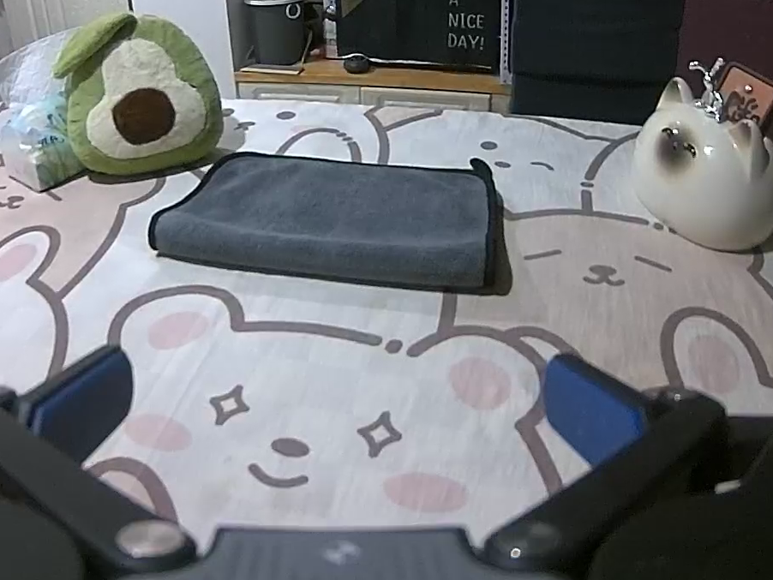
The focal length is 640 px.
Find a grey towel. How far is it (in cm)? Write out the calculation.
Pixel: (266, 212)
Edge pixels: (156, 215), (497, 226)
Size in pixels = √((497 - 156)² + (226 - 215)²) = 341 px
Actual size ≈ 30.4 cm
Distance = focal length · actual size / size in pixels = 640 · 30.4 / 341 = 57.1 cm
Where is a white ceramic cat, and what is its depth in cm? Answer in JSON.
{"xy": [709, 178], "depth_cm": 50.5}
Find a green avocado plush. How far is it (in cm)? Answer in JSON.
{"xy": [142, 89], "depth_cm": 67.1}
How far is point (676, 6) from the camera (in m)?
1.201
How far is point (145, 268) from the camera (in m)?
0.551
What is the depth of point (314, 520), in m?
0.333
